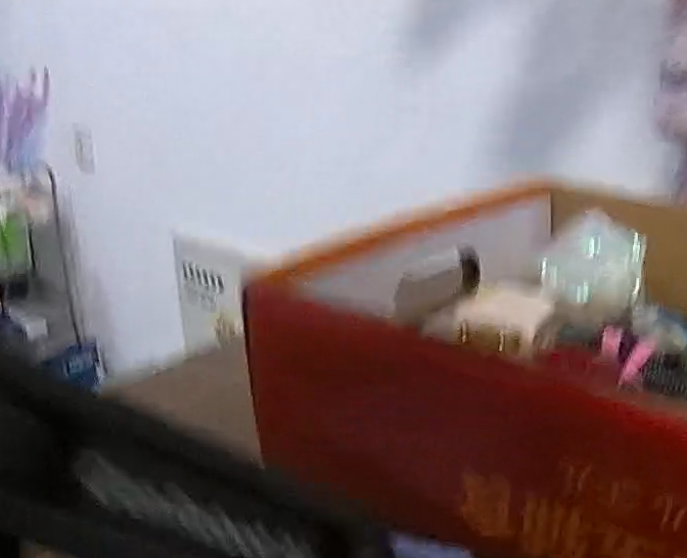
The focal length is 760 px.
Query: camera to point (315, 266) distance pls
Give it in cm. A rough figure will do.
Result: 26 centimeters
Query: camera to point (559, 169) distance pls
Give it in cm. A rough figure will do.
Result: 63 centimeters
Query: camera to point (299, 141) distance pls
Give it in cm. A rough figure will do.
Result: 90 centimeters
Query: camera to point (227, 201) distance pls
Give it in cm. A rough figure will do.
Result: 106 centimeters
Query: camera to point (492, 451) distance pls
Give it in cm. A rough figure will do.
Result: 19 centimeters
